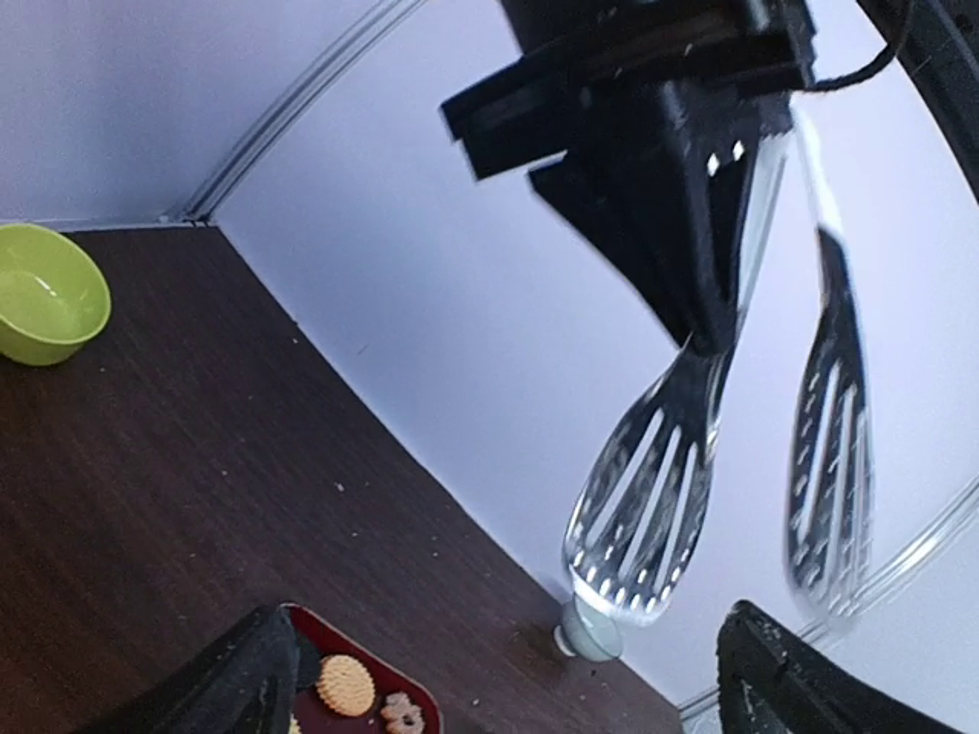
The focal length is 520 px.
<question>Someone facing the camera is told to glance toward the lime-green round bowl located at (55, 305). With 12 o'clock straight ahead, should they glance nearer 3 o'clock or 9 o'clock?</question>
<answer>3 o'clock</answer>
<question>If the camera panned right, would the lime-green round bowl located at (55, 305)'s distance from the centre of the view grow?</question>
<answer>yes</answer>
